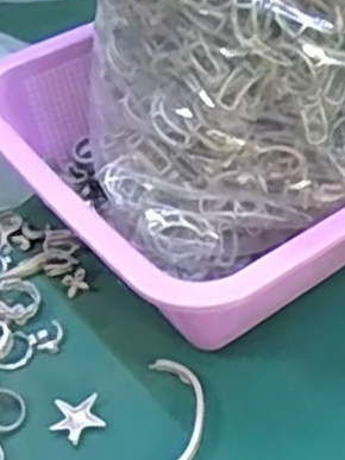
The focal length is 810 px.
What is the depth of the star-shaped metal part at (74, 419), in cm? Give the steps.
Endpoints: (50, 425), (106, 425)
Real span ≈ 2.6 cm
Span in the image = 106 - 50 = 56 px
Depth = focal length · real span / span in the image = 810 · 2.6 / 56 = 37.6 cm
